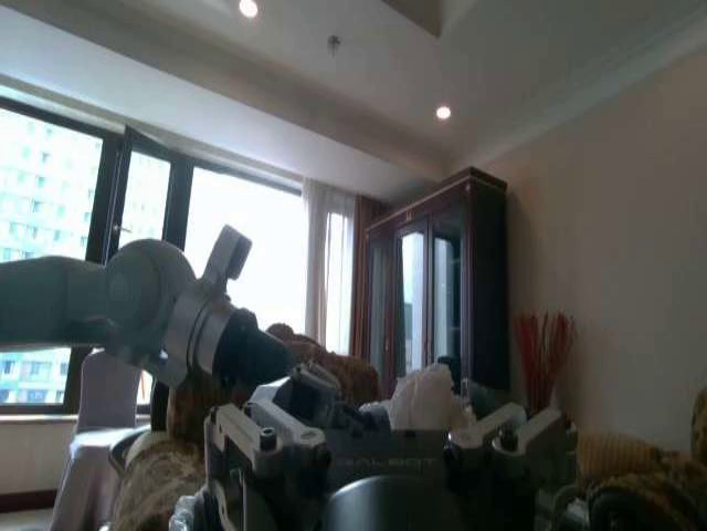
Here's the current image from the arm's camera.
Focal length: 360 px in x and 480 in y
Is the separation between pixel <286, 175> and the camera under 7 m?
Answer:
yes
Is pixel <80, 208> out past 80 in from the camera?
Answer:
yes
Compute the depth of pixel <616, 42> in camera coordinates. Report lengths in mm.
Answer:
about 2262 mm
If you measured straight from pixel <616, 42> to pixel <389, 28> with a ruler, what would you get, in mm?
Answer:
about 1444 mm
